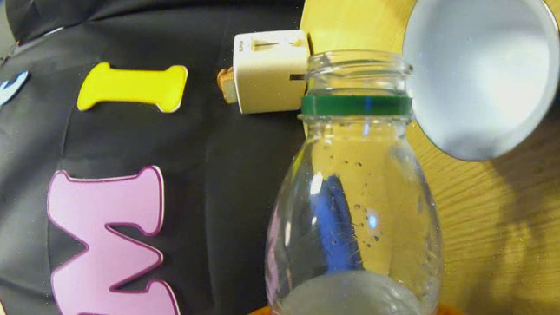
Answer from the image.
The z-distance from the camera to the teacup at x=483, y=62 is 0.084 meters.
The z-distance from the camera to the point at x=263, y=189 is 0.545 meters.
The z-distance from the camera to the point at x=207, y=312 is 0.398 meters.
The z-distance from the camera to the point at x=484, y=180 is 0.130 meters.
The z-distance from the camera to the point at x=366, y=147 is 0.075 meters.
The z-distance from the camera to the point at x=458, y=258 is 0.156 meters.
